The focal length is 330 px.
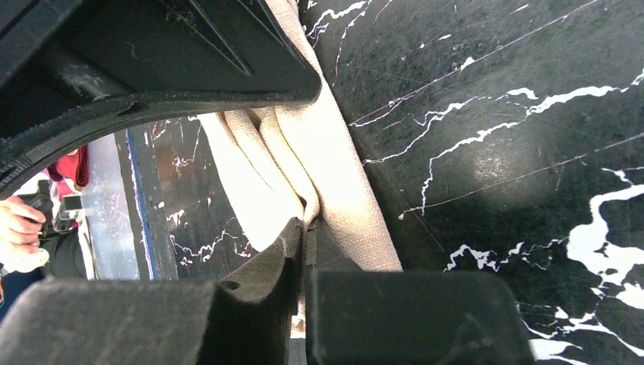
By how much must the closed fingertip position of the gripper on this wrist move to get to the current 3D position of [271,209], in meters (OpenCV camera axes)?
(-0.018, -0.006, 0.016)

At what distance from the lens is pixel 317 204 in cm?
14.8

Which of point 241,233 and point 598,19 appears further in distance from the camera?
point 241,233

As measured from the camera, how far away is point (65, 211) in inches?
27.68

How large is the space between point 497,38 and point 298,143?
8.8 centimetres

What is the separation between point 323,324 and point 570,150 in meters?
0.090

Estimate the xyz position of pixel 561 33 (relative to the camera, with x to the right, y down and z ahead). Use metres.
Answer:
(0.065, -0.041, 0.088)

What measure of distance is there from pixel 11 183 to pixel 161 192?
24.0 cm

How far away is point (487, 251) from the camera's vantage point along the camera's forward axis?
0.107 m

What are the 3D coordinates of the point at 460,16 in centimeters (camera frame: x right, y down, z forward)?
(4.5, -5.5, 10.6)

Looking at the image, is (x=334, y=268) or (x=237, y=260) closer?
(x=334, y=268)

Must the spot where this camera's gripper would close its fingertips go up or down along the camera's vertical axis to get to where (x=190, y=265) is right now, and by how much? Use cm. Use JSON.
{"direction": "down", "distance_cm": 5.1}

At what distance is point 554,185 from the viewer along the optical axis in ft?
0.304

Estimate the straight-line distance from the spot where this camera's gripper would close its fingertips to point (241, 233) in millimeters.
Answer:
85

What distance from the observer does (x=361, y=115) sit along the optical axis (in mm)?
138

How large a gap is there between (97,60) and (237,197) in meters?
0.103

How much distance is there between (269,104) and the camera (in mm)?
133

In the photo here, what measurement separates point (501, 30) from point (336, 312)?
0.102 metres

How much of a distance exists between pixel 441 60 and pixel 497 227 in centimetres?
5.9

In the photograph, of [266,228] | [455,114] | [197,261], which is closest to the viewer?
[455,114]

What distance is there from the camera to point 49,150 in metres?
0.085

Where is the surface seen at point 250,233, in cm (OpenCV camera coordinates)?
(-4.0, 2.6, 18.2)

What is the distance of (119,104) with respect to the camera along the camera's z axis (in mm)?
84

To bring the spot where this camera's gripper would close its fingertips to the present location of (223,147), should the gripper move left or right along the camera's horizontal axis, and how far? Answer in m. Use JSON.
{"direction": "left", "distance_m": 0.045}

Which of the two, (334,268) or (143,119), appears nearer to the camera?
(334,268)

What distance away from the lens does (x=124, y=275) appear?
46.7cm

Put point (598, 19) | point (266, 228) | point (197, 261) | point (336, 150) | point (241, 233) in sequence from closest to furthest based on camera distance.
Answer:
point (598, 19) → point (336, 150) → point (266, 228) → point (241, 233) → point (197, 261)
